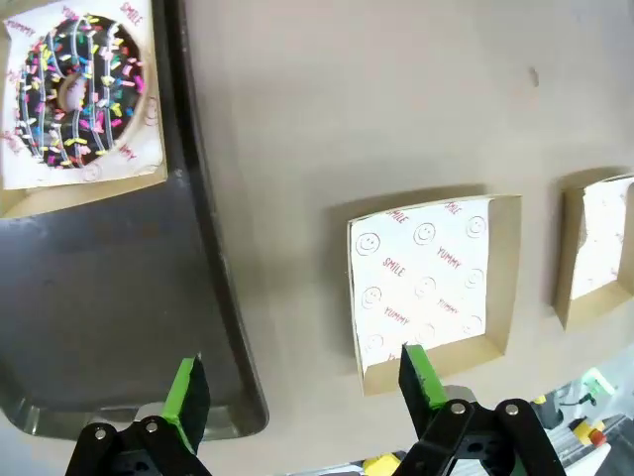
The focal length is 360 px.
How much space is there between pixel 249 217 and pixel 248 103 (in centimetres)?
7.6

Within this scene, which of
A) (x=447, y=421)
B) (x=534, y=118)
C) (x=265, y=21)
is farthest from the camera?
(x=534, y=118)

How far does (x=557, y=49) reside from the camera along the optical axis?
0.750ft

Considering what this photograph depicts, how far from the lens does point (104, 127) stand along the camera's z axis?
0.164 metres

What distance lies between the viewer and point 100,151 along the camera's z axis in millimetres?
171

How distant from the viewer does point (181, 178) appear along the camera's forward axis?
22.1 centimetres

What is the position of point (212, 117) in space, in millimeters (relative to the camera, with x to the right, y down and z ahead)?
(-64, -83, 217)

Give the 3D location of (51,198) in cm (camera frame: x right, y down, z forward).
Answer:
(-16.8, -3.0, 18.9)

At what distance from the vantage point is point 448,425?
8.3cm

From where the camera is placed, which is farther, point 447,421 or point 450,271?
point 450,271

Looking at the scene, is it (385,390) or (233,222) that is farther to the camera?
(385,390)

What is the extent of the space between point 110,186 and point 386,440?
34.1 centimetres

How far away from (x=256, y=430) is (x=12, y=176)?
0.879 feet

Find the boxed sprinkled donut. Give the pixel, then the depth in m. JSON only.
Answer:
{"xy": [82, 83], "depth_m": 0.154}

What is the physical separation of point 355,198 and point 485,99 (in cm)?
13.0

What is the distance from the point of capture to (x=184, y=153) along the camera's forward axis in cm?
21.6

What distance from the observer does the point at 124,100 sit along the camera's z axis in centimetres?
16.4

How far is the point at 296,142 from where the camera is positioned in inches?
9.06
